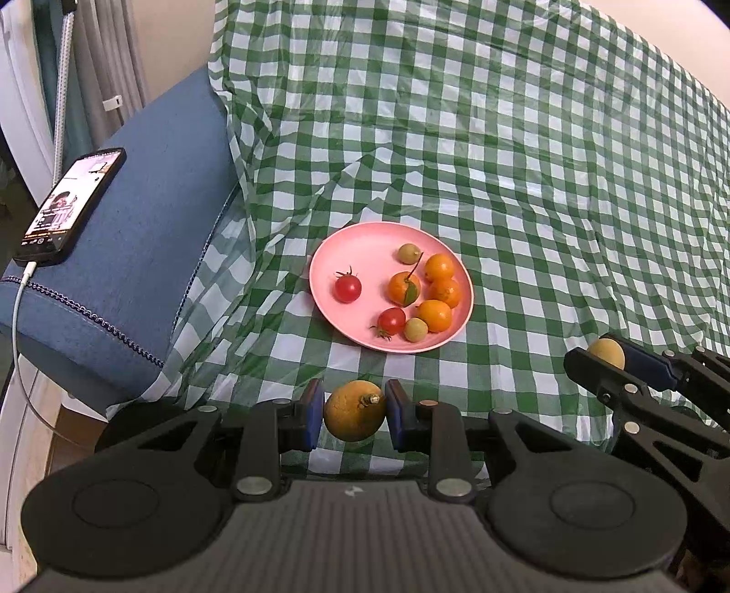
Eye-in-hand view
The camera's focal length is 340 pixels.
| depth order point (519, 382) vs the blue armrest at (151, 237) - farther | point (519, 382) |
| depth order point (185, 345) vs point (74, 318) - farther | point (185, 345) |
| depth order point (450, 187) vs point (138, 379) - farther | point (450, 187) |
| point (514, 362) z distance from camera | 14.5 inches |
